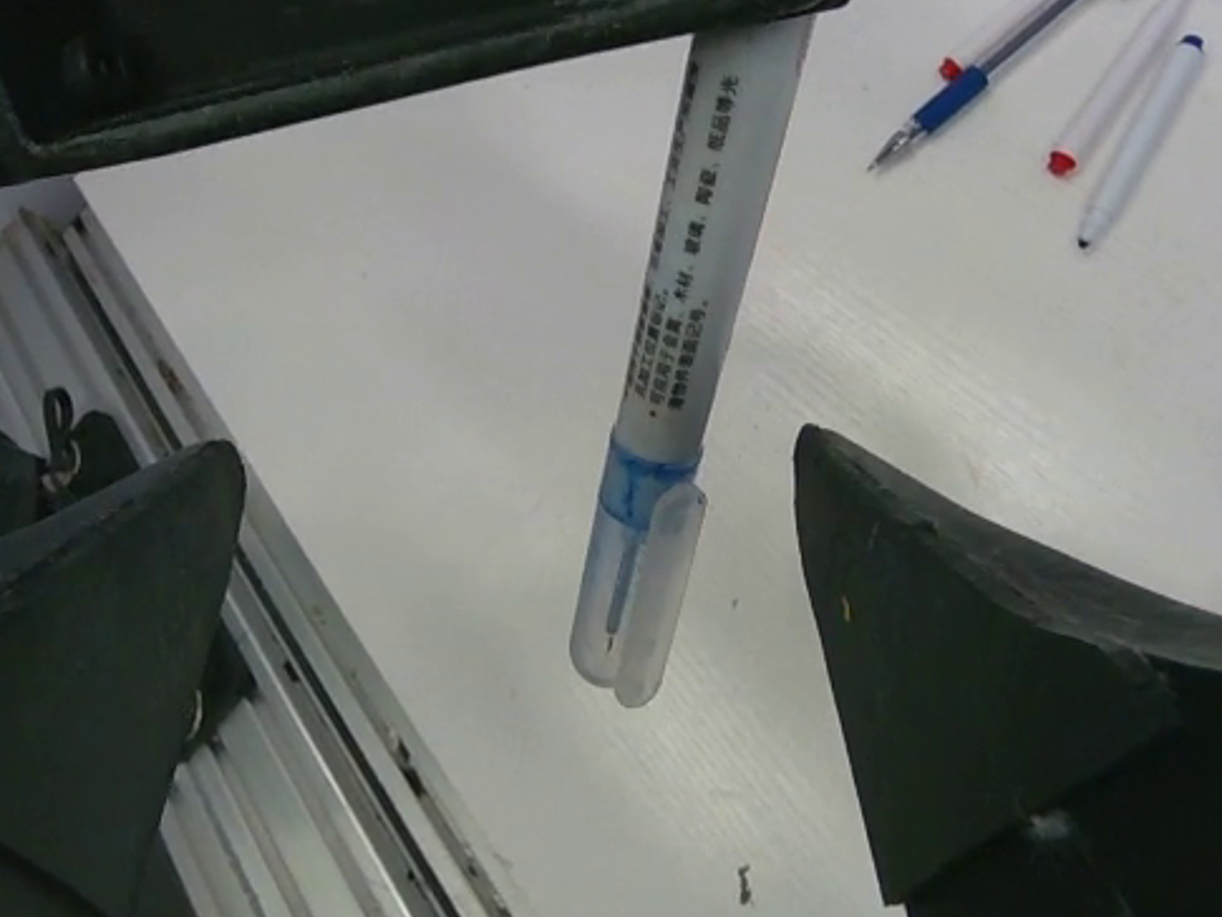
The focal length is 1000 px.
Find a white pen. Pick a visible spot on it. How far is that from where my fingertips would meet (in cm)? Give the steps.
Where the fingertips would meet: at (514, 457), depth ≈ 14.9 cm
White pen: at (1175, 84), depth ≈ 34.1 cm
Ahead = object depth − fingertip depth = 34.1 − 14.9 = 19.2 cm
Right of the fingertips ≈ 22.2 cm
Down from the fingertips ≈ -10.4 cm
Distance = √(ahead² + right² + down²) = √(19.2² + 22.2² + (-10.4)²) = 31.1 cm
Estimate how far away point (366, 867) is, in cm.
39.3
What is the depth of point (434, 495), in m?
0.436
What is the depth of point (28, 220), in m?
0.650
